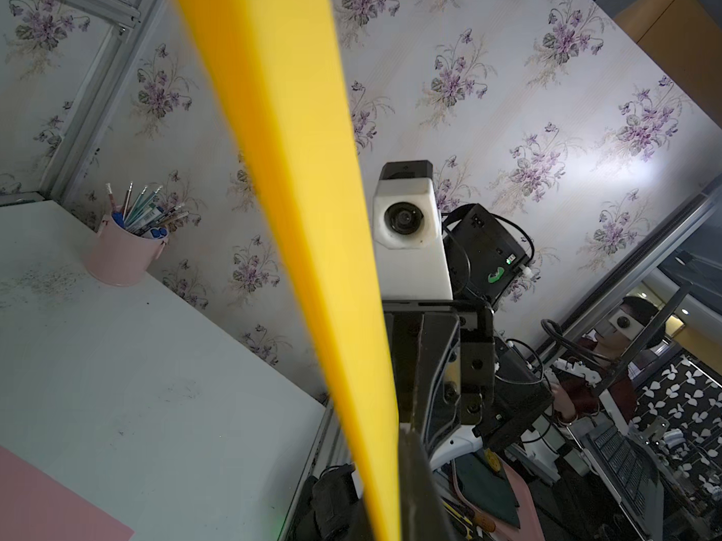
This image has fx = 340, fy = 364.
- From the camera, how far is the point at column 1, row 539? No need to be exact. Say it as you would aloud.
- four hundred twelve millimetres
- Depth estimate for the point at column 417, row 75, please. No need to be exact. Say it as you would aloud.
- six hundred forty-six millimetres
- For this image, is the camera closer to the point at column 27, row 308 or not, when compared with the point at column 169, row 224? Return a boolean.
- true
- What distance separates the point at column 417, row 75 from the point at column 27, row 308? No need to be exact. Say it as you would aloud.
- seven hundred forty-one millimetres
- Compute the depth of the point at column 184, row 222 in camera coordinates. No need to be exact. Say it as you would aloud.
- eight hundred eighteen millimetres
